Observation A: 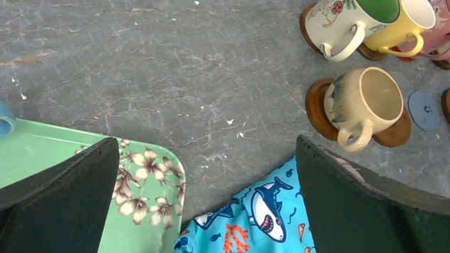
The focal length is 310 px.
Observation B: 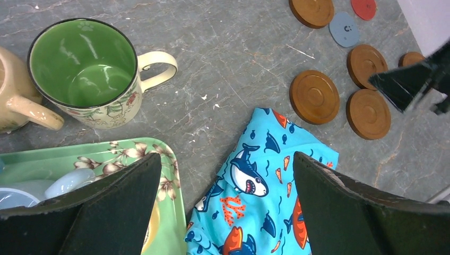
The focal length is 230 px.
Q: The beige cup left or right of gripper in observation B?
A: left
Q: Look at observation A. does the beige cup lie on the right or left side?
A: right
